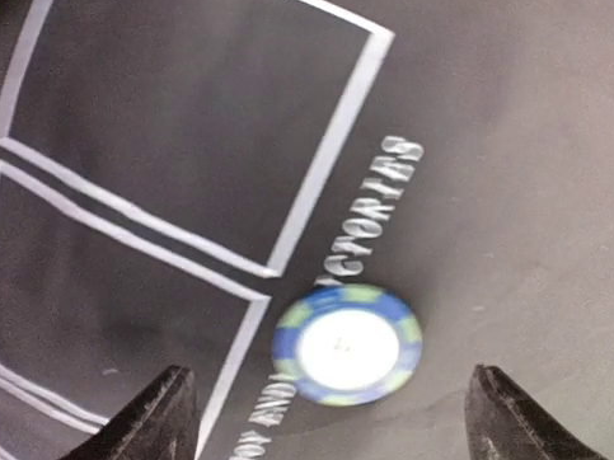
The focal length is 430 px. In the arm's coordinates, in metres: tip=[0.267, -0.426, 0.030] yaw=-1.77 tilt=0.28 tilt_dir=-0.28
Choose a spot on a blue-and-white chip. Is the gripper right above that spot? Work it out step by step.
Blue-and-white chip: pixel (347, 342)
Where the gripper would land: (330, 341)
Offset right in the image ≈ 0.005 m
Offset up in the image ≈ 0.000 m
Image right, in the arm's axes = (cos(yaw), sin(yaw)) = (cos(-1.77), sin(-1.77)) = (-0.198, -0.980)
Image up, in the arm's axes = (-sin(yaw), cos(yaw)) = (0.980, -0.198)
Move = offset right × image right + offset up × image up = 0.005 × (-0.198, -0.980) + 0.000 × (0.980, -0.198) = (-0.001, -0.005) m
New position = tip + move = (0.267, -0.426) + (-0.001, -0.005) = (0.266, -0.431) m
Length of the move = √((-0.001)² + (-0.005)²) = 0.005 m
Lined up (within 0.02 m)? 0.005 < 0.02, so yes
